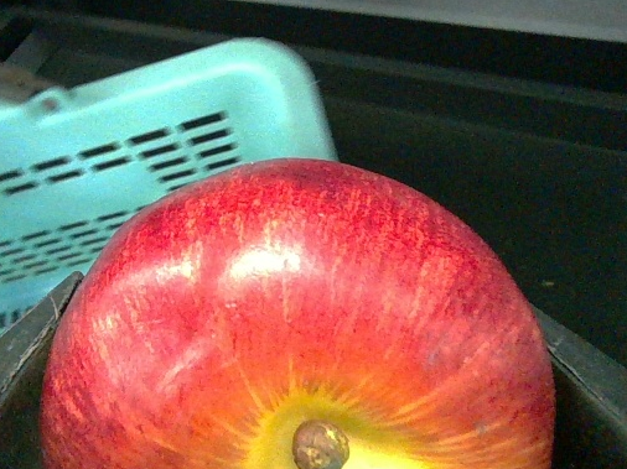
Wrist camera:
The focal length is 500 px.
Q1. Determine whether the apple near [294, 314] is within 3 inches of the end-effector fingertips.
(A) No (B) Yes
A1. (B)

